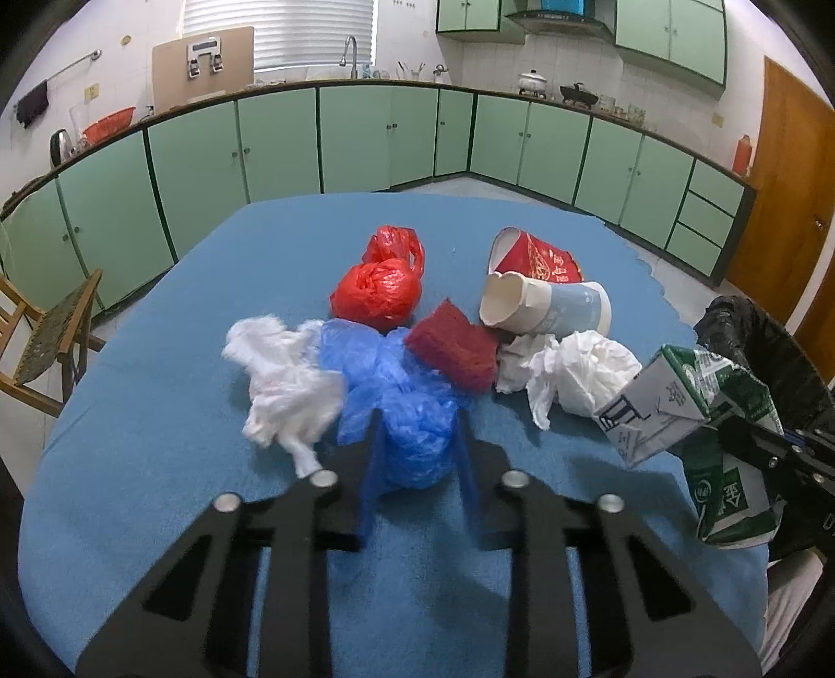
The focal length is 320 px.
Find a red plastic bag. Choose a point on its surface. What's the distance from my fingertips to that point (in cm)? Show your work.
Where the fingertips would meet: pixel (419, 425), depth ~ 13.1 cm
Red plastic bag: pixel (379, 292), depth ~ 19.8 cm
Forward = object depth - fingertip depth = 19.8 - 13.1 = 6.7 cm
Right of the fingertips ~ -2.5 cm
Down from the fingertips ~ -6.5 cm
Distance = sqrt(forward**2 + right**2 + down**2) = sqrt(6.7**2 + (-2.5)**2 + (-6.5)**2) = 9.7 cm
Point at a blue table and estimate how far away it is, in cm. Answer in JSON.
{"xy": [157, 418], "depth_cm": 15.3}
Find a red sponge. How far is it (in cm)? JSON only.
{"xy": [454, 350], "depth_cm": 13.4}
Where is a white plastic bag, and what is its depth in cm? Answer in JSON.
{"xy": [287, 376], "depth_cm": 14.4}
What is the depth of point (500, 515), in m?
0.068
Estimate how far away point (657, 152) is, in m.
1.295
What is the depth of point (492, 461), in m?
0.087
